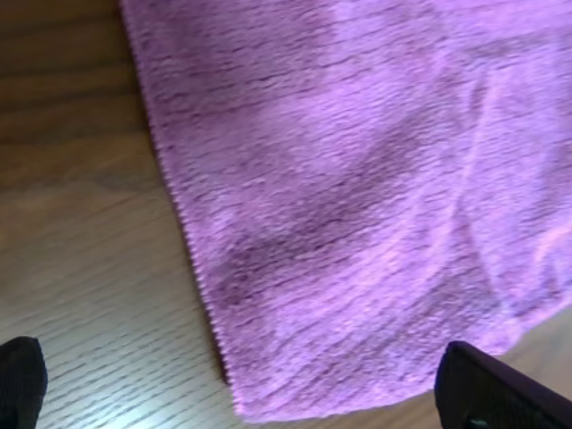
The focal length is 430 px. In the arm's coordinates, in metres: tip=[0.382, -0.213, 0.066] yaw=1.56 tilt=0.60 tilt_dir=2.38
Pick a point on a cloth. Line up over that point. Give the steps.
Cloth: at (379, 101)
Going straight down, the gripper lands at: (149, 291)
Gap right in the image ≈ 0.103 m
Gap up in the image ≈ 0.080 m
Image right, in the arm's axes = (cos(yaw), sin(yaw)) = (cos(1.56), sin(1.56)) = (0.011, 1.000)
Image up, in the arm's axes = (-sin(yaw), cos(yaw)) = (-1.000, 0.011)
Move = gap right × image right + gap up × image up = 0.103 × (0.011, 1.000) + 0.080 × (-1.000, 0.011) = (-0.079, 0.104) m
New position = tip + move = (0.382, -0.213) + (-0.079, 0.104) = (0.303, -0.109) m
Distance to move = √((-0.079)² + 0.104²) = 0.131 m
Already lined up (within 0.02 m)? 0.131 ≥ 0.02, so no
